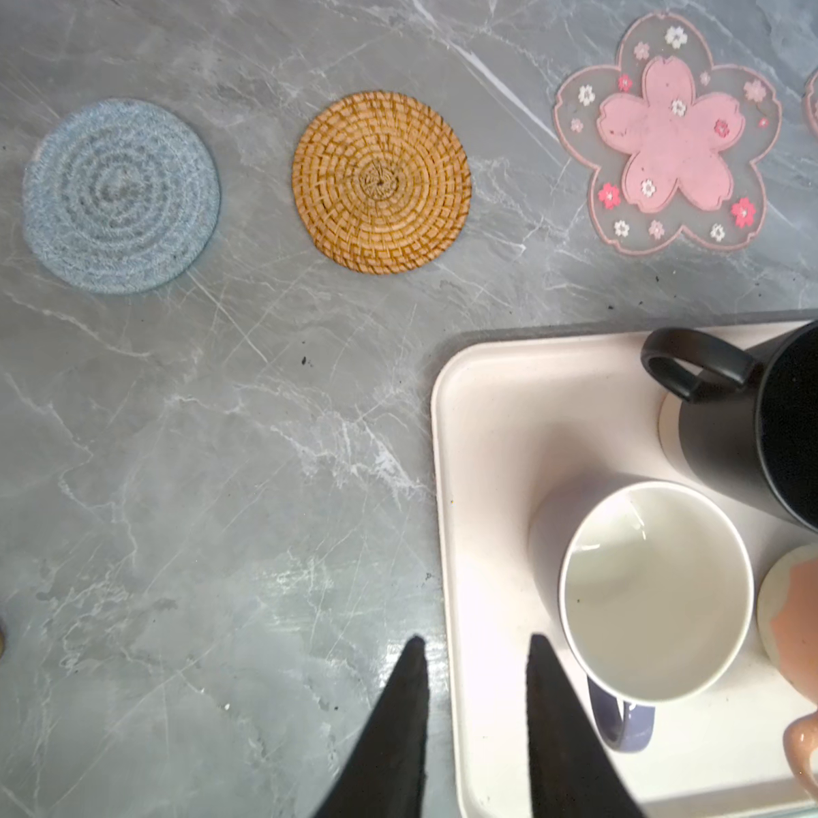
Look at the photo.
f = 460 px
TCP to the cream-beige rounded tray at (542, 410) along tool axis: 18.8 cm.
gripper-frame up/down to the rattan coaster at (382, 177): Up 7.6 cm.
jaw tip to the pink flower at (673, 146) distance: 32.1 cm.
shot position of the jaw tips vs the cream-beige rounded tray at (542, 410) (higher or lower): Lower.
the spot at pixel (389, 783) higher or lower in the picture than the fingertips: Lower.
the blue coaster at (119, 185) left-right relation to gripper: Left.
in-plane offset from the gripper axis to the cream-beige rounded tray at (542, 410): Right 4.3 cm, down 4.3 cm.
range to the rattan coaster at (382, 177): 27.9 cm.
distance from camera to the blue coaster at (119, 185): 26.4 cm.
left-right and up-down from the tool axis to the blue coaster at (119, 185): Left 20.2 cm, up 7.3 cm.
